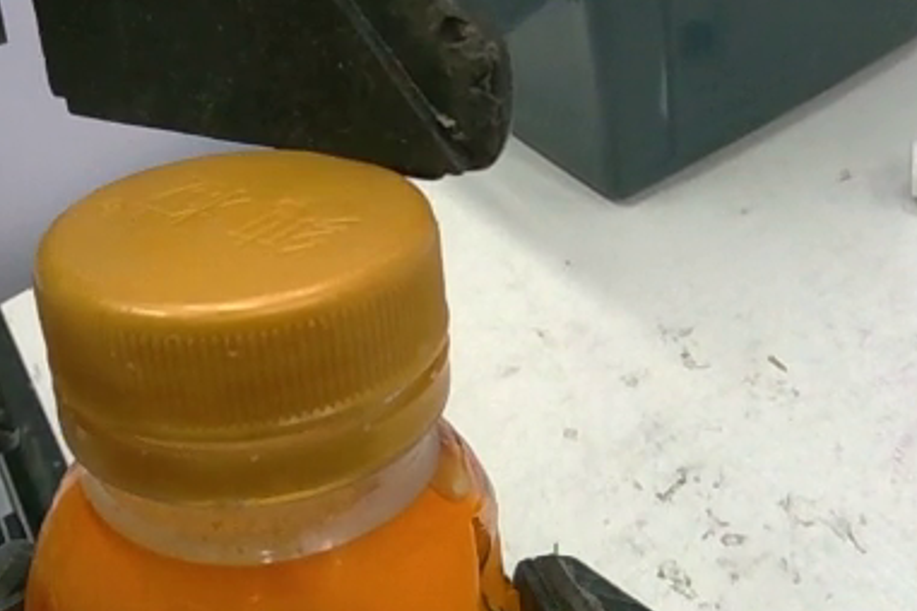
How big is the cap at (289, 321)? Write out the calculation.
Real span ≈ 3.6 cm
Edge pixels: (48, 348), (443, 305)
Apparent span = √((443 - 48)² + (348 - 305)²) = 397 px
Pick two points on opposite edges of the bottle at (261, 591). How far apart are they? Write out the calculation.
Real span ≈ 5.2 cm
Edge pixels: (26, 605), (507, 578)
Apparent span = √((507 - 26)² + (605 - 578)²) = 482 px
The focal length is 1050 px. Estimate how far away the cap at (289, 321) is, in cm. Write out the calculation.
Depth = focal length × real span / apparent span = 1050 × 3.6 / 397 = 9.5 cm
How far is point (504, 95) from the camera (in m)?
0.104
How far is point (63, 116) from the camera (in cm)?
73.7
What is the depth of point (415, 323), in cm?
9.4
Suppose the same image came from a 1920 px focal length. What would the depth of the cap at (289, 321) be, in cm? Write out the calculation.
Depth = focal length × real span / apparent span = 1920 × 3.6 / 397 = 17.4 cm
